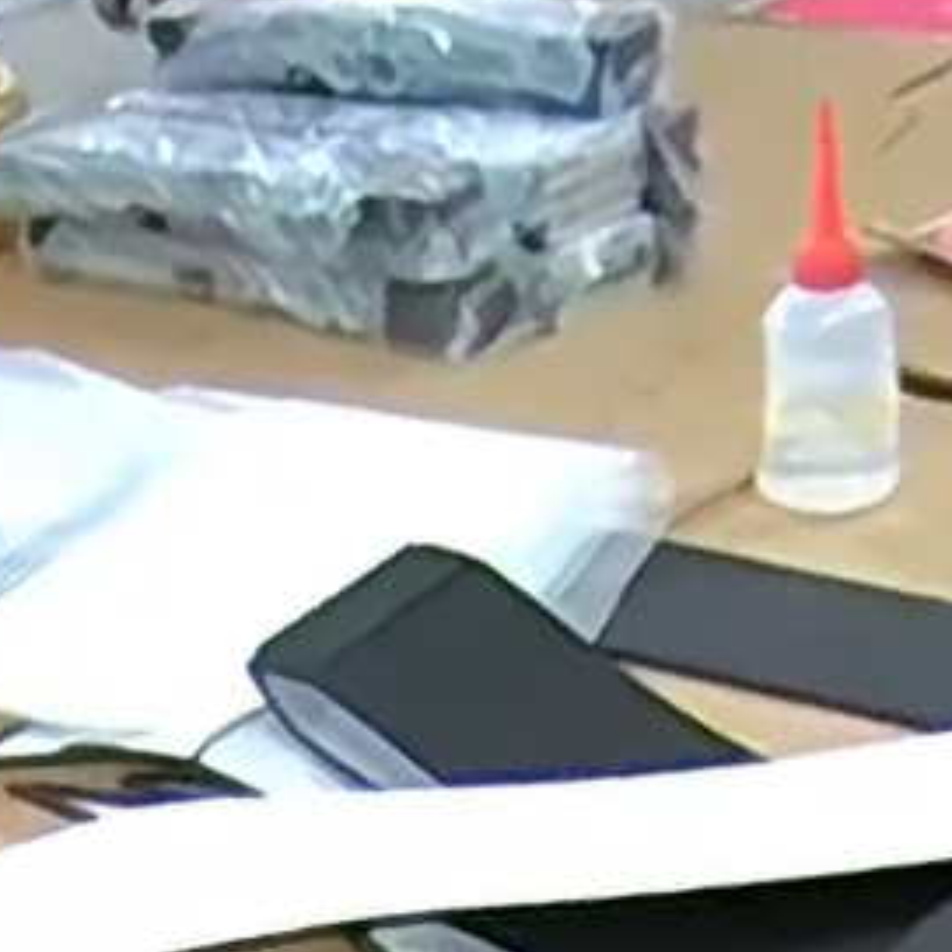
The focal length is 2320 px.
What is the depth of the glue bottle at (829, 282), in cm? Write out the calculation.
Edges: (831, 102), (810, 515)
True size ~ 18.2 cm
Size in pixels = sqrt((831 - 810)**2 + (515 - 102)**2) = 414 px
Depth = focal length * true size / size in pixels = 2320 * 18.2 / 414 = 102.0 cm
